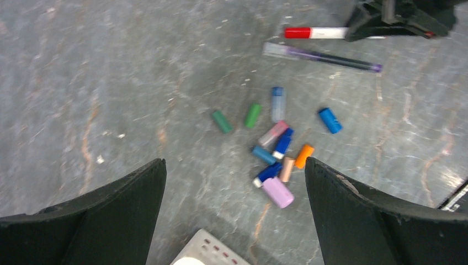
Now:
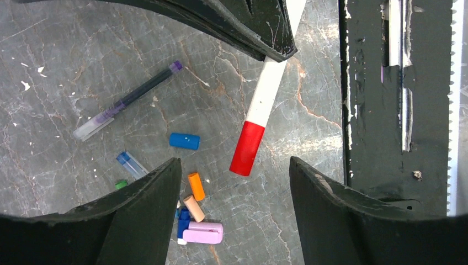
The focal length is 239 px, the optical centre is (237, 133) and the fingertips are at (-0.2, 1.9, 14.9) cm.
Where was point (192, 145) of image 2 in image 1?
[334, 129]
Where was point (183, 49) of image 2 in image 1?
[390, 61]
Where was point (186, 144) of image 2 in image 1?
[330, 124]
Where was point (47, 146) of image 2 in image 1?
[234, 33]
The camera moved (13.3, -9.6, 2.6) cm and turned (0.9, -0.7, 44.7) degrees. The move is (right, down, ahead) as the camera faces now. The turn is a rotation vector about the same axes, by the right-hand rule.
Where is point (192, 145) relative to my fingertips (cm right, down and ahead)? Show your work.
Match in image 1: (334, 129)
Lens distortion: small
With the camera's turn undone = (334, 129) rotated by (-0.9, 0.7, -44.7) degrees = (307, 64)
Shift in x = 307 - 192 = 115 px
Pixels from centre = 307 - 237 = 70 px
Depth = (focal length * move right - pixels from centre * move ahead) / shift = (239 * 13.3 - 70 * 2.6) / 115 = (3178.7 - 182) / 115 = 2996.7 / 115 = 26.1 cm
Right of the camera = (x - centre x) * depth / focal length = (192 - 237) * 26.1 / 239 = -4.9 cm
Down from the camera = (y - centre y) * depth / focal length = (145 - 133) * 26.1 / 239 = 1.3 cm
From the fingertips = (right, down, depth) - fingertips = (-4.9, 1.3, 26.1) - (-0.2, 1.9, 14.9) = (-4.7, -0.6, 11.2) cm
Would closing now pinch that exact spot? no
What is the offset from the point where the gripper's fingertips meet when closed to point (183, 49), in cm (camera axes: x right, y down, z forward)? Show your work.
Match in image 1: (390, 61)
Lens distortion: small
With the camera's turn undone = (390, 61) rotated by (-0.9, 0.7, -44.7) degrees = (299, -23)
Shift in x = 299 - 183 = 116 px
Pixels from centre = 299 - 237 = 62 px
Depth = (focal length * move right - pixels from centre * move ahead) / shift = (239 * 13.3 - 62 * 2.6) / 116 = (3178.7 - 161.2) / 116 = 3017.5 / 116 = 26.0 cm
Right of the camera = (x - centre x) * depth / focal length = (183 - 237) * 26.0 / 239 = -5.9 cm
Down from the camera = (y - centre y) * depth / focal length = (49 - 133) * 26.0 / 239 = -9.1 cm
From the fingertips = (right, down, depth) - fingertips = (-5.9, -9.1, 26.0) - (-0.2, 1.9, 14.9) = (-5.7, -11.0, 11.1) cm
Would closing now pinch that exact spot? no
